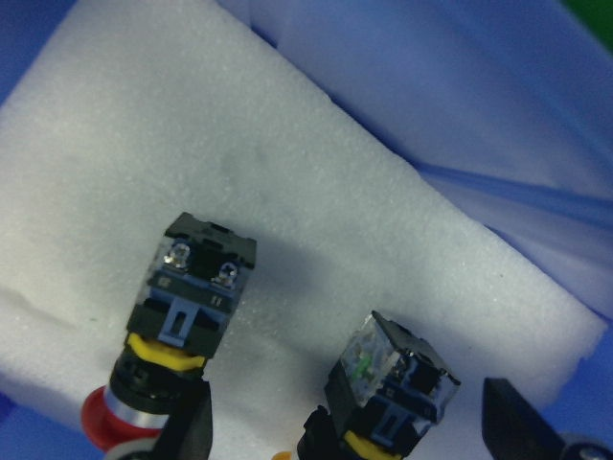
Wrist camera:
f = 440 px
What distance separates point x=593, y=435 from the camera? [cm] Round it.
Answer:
Roughly 19 centimeters
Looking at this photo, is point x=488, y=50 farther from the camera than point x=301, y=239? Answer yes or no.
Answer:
No
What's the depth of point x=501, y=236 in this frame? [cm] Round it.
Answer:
Roughly 18 centimeters
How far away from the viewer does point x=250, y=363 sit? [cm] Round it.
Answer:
Roughly 18 centimeters
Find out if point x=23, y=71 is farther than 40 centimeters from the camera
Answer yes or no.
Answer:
No
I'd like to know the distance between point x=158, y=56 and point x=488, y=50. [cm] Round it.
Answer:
Roughly 13 centimeters
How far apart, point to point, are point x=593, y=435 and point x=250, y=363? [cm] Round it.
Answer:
Roughly 15 centimeters
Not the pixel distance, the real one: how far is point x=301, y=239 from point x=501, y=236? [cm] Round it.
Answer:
Roughly 8 centimeters
